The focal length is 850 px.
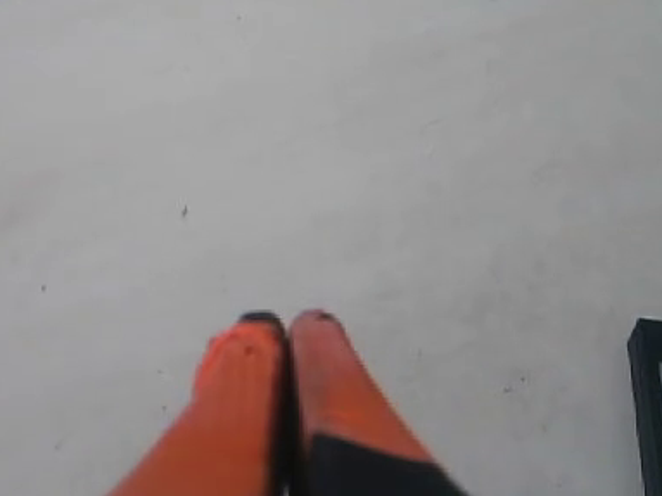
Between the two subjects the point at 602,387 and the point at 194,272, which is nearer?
the point at 602,387

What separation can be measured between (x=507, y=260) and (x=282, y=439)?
0.36 meters

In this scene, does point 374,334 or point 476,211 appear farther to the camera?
point 476,211

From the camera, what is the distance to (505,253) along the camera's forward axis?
1.483 ft

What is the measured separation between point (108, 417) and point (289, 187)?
6.17 inches

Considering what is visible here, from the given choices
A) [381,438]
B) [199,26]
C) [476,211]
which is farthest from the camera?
[199,26]

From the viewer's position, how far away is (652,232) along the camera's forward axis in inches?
18.06

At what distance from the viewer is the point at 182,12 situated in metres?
0.56

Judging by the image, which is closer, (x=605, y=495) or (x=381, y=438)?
(x=381, y=438)

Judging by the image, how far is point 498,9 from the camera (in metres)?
0.56

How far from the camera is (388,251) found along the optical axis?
45.4 cm

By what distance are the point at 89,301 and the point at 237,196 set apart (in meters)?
0.10

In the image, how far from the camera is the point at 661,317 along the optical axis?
0.43 meters

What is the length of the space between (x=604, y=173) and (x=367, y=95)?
143mm

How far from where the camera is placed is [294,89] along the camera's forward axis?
522 mm

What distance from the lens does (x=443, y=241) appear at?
457mm

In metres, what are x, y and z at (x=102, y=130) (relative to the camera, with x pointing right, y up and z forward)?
(-0.139, 0.071, 0.506)

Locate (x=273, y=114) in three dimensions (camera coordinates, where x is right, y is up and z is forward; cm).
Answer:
(-3.4, 8.1, 51.0)

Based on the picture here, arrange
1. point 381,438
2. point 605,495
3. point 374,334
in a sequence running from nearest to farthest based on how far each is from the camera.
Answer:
point 381,438 → point 605,495 → point 374,334

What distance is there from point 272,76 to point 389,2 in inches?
4.09

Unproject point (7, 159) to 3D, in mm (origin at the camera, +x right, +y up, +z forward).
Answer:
(-192, 52, 494)

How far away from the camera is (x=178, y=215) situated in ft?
1.54

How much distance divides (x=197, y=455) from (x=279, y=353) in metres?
0.02
